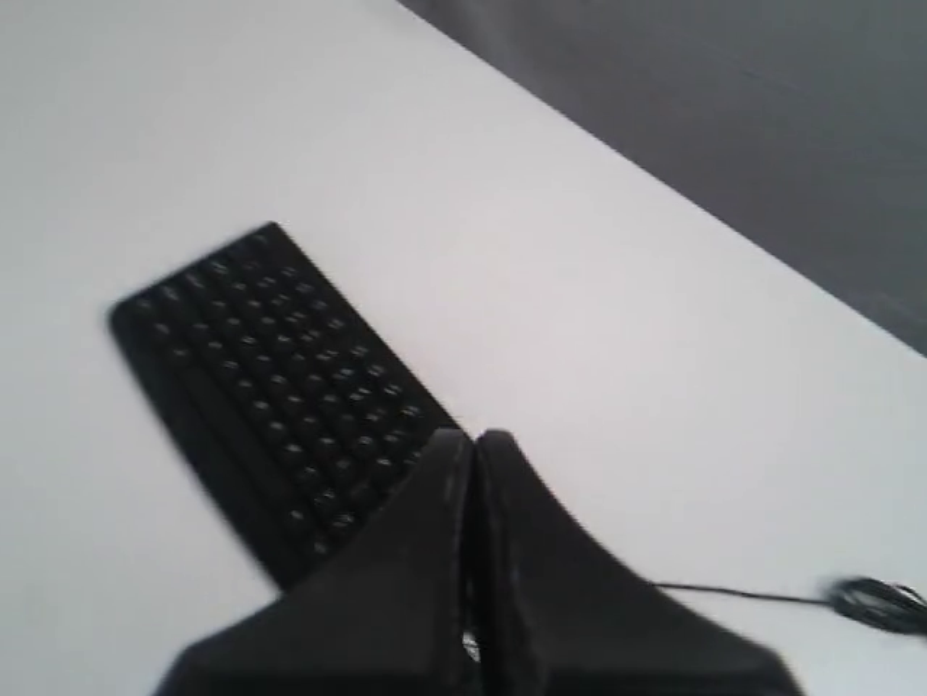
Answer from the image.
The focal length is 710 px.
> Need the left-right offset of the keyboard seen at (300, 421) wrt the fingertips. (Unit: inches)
Should be 4.0 inches left.
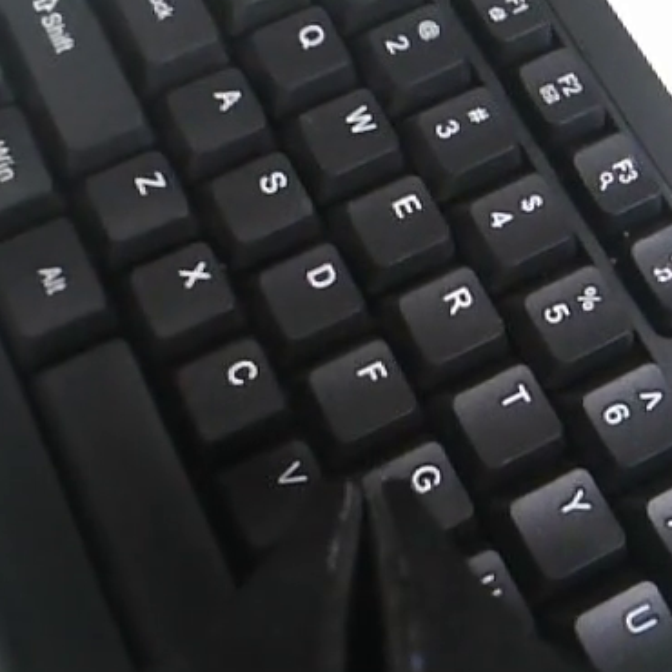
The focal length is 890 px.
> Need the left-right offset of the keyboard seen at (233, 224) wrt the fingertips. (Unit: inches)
Should be 0.8 inches left.
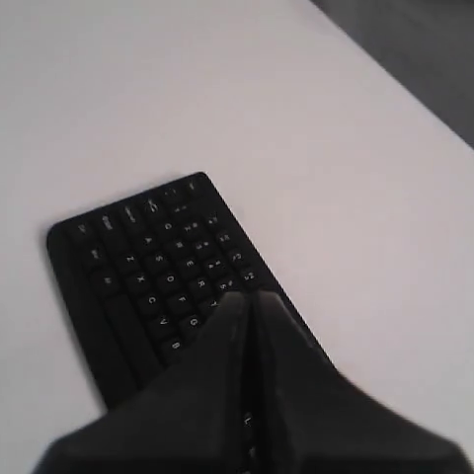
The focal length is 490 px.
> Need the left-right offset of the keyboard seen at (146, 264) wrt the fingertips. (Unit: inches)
Should be 2.9 inches left.
